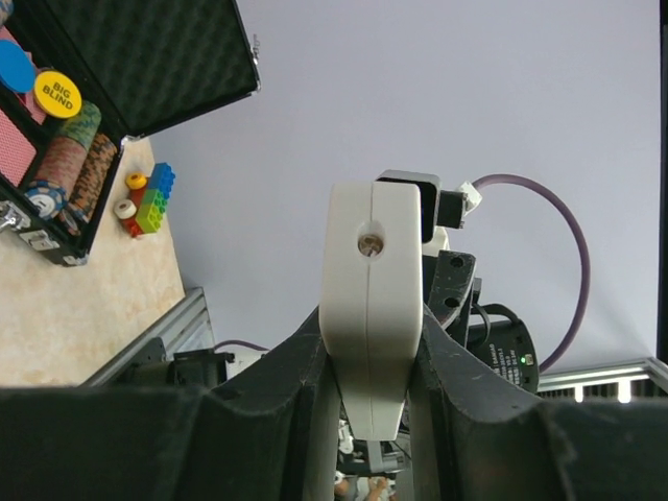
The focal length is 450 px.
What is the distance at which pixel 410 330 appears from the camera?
89mm

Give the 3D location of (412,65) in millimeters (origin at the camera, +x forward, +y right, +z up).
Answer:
(811, 145, 338)

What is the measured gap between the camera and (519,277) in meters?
0.898

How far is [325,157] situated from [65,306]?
495 millimetres

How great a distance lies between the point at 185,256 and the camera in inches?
36.70

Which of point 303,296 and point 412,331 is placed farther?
point 303,296

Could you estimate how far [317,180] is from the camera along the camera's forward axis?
2.872ft

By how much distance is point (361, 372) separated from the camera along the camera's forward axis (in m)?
0.105

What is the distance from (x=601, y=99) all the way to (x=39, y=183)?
2.914ft

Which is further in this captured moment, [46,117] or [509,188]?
[509,188]

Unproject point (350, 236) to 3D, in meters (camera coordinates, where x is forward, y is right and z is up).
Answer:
(0.093, 0.004, 0.003)

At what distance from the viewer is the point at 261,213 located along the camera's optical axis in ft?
2.952

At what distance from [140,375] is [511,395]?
63.8 centimetres

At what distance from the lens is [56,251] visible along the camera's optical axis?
0.506 m

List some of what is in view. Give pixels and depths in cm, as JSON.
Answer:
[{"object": "remote", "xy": [372, 271], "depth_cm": 9.0}]

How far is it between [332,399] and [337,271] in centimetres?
3.6

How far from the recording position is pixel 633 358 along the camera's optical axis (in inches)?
36.39

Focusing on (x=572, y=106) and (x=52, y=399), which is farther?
(x=572, y=106)
